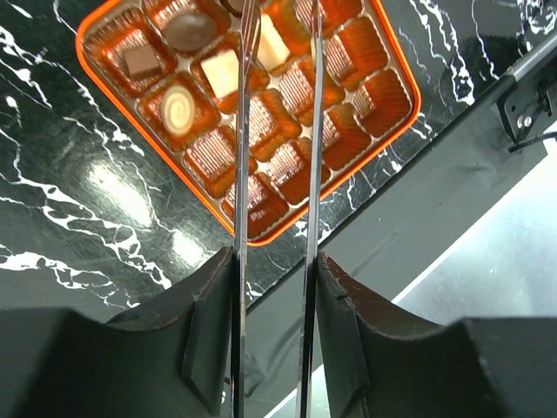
> Is point (79,99) in front of point (268,386), as seen from the camera? Reply YES or NO.
YES
> For my depth test, please say which of point (432,273) and point (238,47) is the farther object.
point (432,273)
> Need depth of point (136,260) from the camera.
roughly 0.295 m
> What depth does the camera see point (271,201) at?
roughly 0.293 m
> Estimate the camera's range to point (374,43).
roughly 0.257 m
> Give the 3D distance separating point (136,260) and point (432,273).
roughly 0.330 m
> Quick check: how far is point (268,386) from point (271,201)?
roughly 0.222 m
